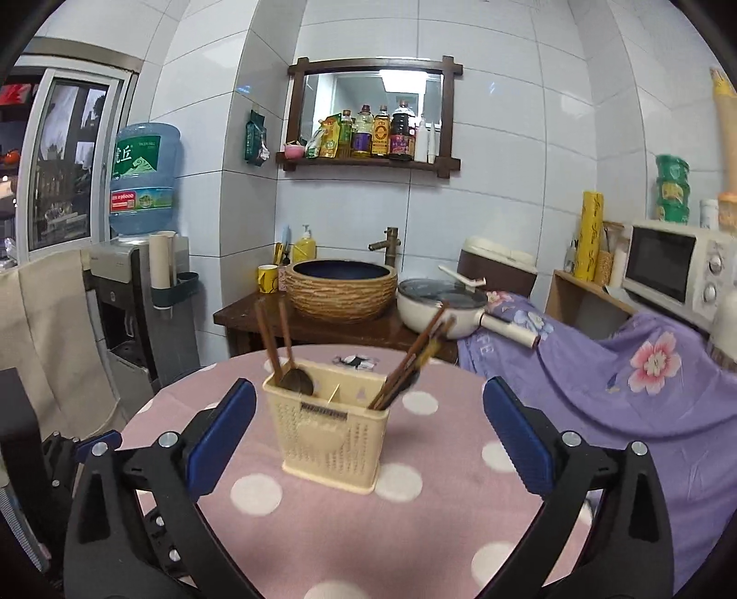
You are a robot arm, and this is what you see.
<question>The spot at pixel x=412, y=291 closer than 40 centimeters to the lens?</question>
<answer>no</answer>
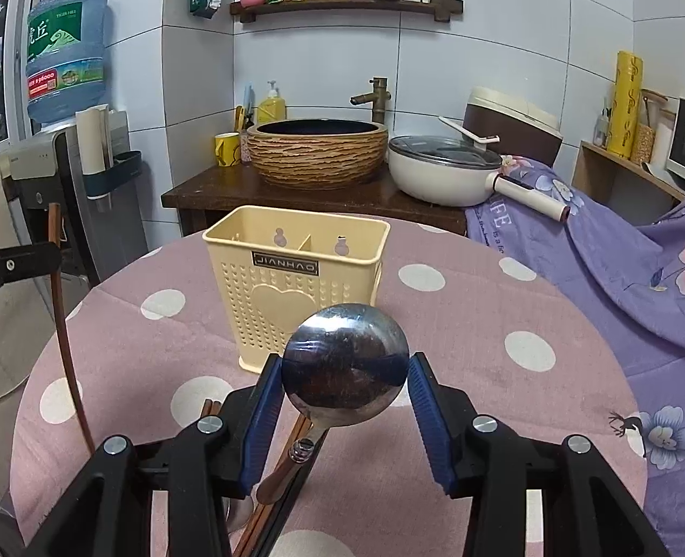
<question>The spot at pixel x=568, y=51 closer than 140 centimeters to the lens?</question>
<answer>yes</answer>
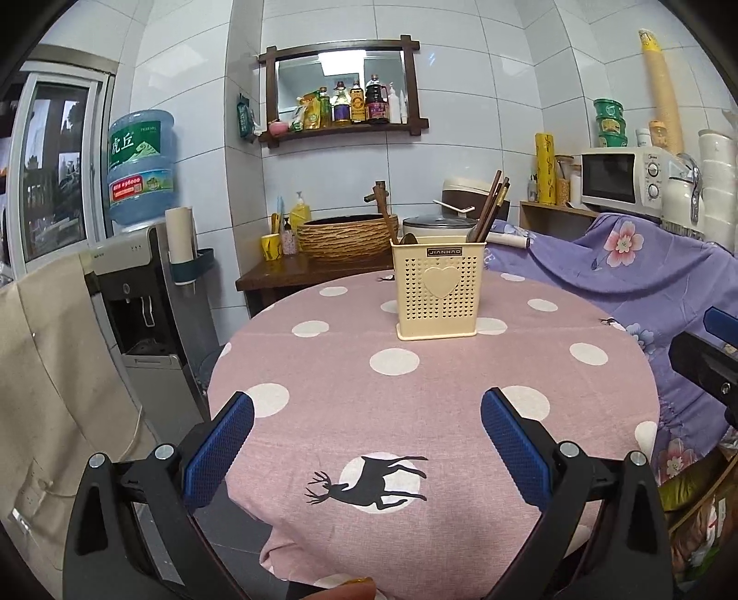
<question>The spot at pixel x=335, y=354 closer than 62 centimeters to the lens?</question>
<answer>yes</answer>
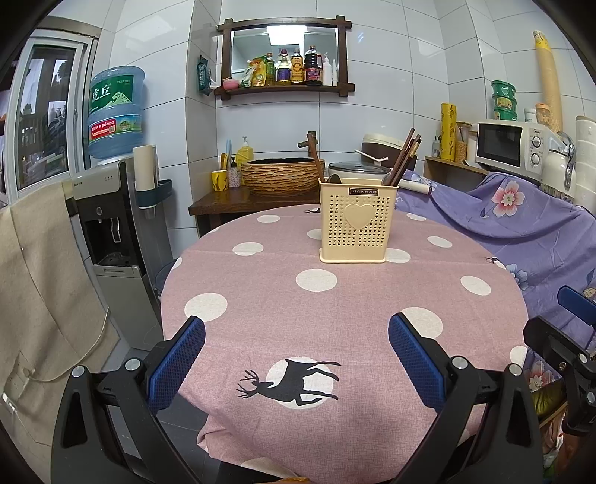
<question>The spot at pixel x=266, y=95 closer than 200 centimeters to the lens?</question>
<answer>yes</answer>
